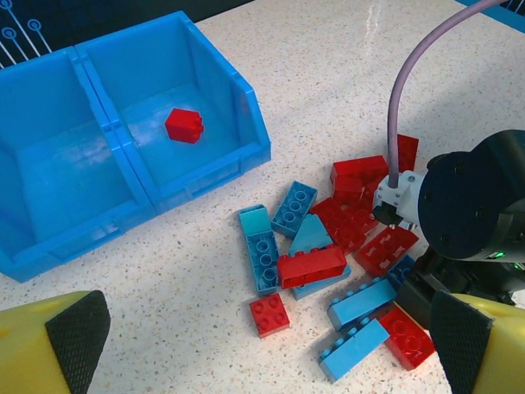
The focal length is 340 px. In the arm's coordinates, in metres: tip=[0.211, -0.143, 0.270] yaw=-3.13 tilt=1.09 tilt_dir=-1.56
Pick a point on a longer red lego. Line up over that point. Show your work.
Longer red lego: at (301, 269)
Going straight down, the gripper lands at: (270, 389)
Gap right in the image ~ 0.029 m
Gap up in the image ~ 0.093 m
Image right, in the arm's axes = (cos(yaw), sin(yaw)) = (cos(-3.13), sin(-3.13)) = (-1.000, -0.012)
Image up, in the arm's axes = (-sin(yaw), cos(yaw)) = (0.012, -1.000)
Move = gap right * image right + gap up * image up = 0.029 * (-1.000, -0.012) + 0.093 * (0.012, -1.000) = (-0.028, -0.093) m
Target = tip + move = (0.211, -0.143) + (-0.028, -0.093) = (0.183, -0.236) m
Distance to move = sqrt((-0.028)**2 + (-0.093)**2) = 0.097 m
Lined up before moving (within 0.02 m)? 0.097 >= 0.02, so no
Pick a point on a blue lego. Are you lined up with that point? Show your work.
Blue lego: at (300, 199)
Going straight down, the gripper lands at: (270, 389)
Gap right in the image ~ 0.036 m
Gap up in the image ~ 0.199 m
Image right, in the arm's axes = (cos(yaw), sin(yaw)) = (cos(-3.13), sin(-3.13)) = (-1.000, -0.012)
Image up, in the arm's axes = (-sin(yaw), cos(yaw)) = (0.012, -1.000)
Move = gap right * image right + gap up * image up = 0.036 * (-1.000, -0.012) + 0.199 * (0.012, -1.000) = (-0.034, -0.199) m
Target = tip + move = (0.211, -0.143) + (-0.034, -0.199) = (0.177, -0.342) m
Distance to move = sqrt((-0.034)**2 + (-0.199)**2) = 0.202 m
Lined up (within 0.02 m)? 0.202 >= 0.02, so no
